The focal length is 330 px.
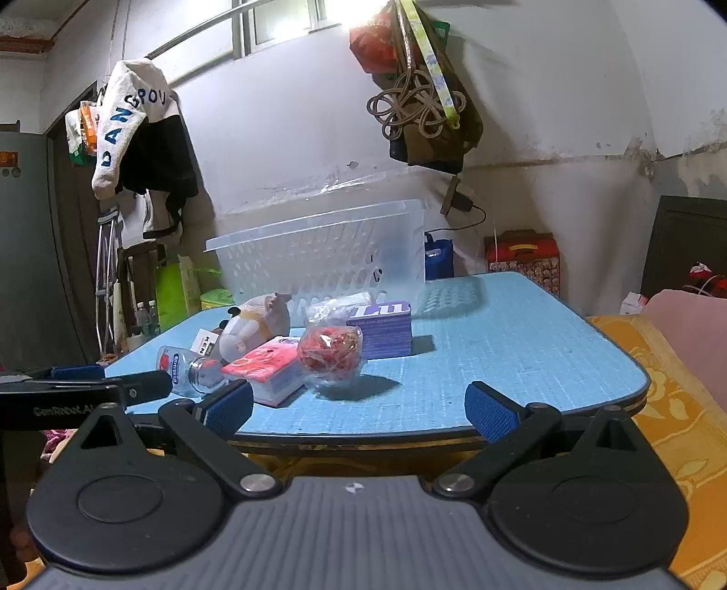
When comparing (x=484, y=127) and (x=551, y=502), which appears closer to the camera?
(x=551, y=502)

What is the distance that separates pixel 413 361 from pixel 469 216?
3.024 ft

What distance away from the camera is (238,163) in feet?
3.95

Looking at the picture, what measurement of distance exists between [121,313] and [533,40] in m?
2.14

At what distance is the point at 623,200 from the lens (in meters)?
0.91

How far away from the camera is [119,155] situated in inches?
32.87

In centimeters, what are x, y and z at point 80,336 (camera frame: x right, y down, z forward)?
(-202.6, 25.7, 184.7)

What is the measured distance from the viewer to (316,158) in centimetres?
114.0

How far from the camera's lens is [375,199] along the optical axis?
113.4cm

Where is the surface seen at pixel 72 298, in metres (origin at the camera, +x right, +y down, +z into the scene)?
(-2.071, -0.025, 1.804)

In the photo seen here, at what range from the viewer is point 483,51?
893mm

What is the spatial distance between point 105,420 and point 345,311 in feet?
0.86

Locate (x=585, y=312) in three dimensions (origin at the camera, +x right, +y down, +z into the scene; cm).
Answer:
(84.4, 4.1, 105.9)

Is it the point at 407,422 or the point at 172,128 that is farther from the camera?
the point at 172,128

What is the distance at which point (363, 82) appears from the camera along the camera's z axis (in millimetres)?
1026

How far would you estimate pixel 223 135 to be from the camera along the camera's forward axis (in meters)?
1.19

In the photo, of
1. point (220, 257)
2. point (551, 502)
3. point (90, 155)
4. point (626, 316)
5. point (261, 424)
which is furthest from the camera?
point (90, 155)

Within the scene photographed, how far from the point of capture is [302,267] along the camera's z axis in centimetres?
37.1

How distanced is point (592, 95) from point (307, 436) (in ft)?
4.47

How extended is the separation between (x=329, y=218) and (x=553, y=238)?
997mm

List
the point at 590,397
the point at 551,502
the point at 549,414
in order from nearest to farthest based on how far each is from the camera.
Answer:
the point at 551,502, the point at 549,414, the point at 590,397

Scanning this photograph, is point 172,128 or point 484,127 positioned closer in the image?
point 484,127

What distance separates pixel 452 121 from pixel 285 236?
0.66m
